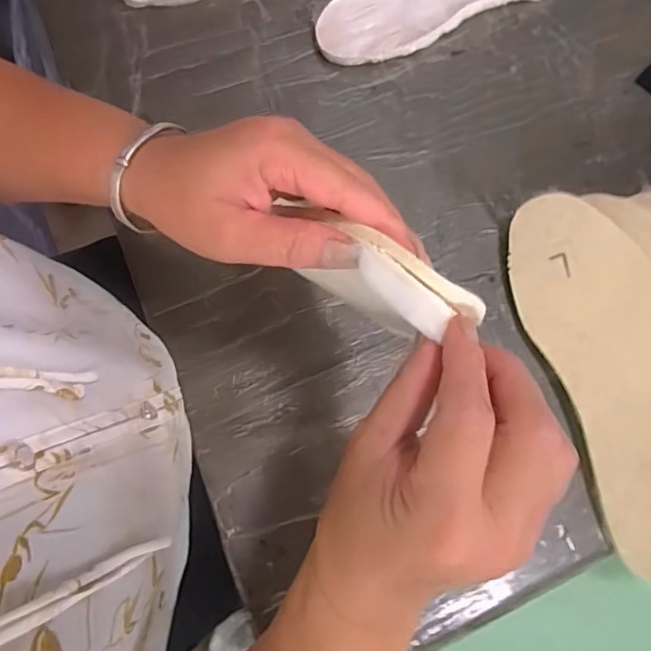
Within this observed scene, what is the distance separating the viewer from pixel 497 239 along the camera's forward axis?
482 millimetres

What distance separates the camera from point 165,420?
336 millimetres

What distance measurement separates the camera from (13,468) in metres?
0.24

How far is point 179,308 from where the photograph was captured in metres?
0.45

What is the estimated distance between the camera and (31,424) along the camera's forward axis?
9.95 inches

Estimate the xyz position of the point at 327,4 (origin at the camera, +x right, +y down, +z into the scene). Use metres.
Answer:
(0.002, -0.330, 0.519)

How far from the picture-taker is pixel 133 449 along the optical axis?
30.6 centimetres

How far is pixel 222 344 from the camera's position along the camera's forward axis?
0.44 meters

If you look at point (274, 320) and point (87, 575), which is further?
point (274, 320)

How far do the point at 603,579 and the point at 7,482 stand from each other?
17.36 inches

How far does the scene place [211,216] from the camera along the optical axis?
0.755ft

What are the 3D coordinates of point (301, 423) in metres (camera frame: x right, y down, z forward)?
(-0.020, 0.073, 0.432)

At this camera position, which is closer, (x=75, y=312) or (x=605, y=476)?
(x=75, y=312)

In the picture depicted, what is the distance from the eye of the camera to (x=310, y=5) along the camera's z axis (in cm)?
53.5

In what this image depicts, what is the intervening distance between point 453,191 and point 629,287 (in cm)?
16.4

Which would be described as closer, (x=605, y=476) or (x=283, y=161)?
(x=283, y=161)

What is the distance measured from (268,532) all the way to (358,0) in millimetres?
496

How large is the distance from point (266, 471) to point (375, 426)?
21.2 centimetres

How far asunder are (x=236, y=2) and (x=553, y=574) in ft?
1.91

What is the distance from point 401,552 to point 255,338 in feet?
0.88

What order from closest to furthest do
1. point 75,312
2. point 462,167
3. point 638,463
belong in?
point 75,312 < point 638,463 < point 462,167

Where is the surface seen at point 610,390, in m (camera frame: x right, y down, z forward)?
(0.205, 0.044, 0.415)

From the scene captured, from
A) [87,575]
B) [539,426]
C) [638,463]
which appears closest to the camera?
[539,426]
